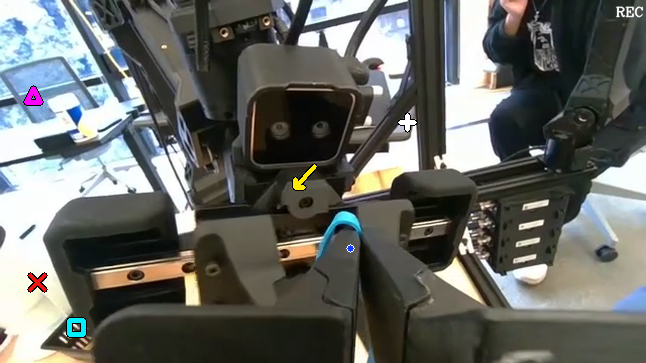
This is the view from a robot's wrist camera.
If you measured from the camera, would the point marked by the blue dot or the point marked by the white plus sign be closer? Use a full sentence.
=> For the point marked by the blue dot versus the point marked by the white plus sign, closer to the camera is the point marked by the blue dot.
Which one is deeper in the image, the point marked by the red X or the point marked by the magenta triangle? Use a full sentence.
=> From the camera's viewpoint, the farther of the point marked by the magenta triangle and the point marked by the red X is the point marked by the magenta triangle.
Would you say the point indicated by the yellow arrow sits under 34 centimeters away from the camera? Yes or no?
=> yes
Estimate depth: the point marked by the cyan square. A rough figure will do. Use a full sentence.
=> Measured from the camera, the point marked by the cyan square is 46 centimeters away.
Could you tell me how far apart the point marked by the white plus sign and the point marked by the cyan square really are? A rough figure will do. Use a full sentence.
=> Taking depth into account, the point marked by the white plus sign and the point marked by the cyan square are 68 centimeters apart.
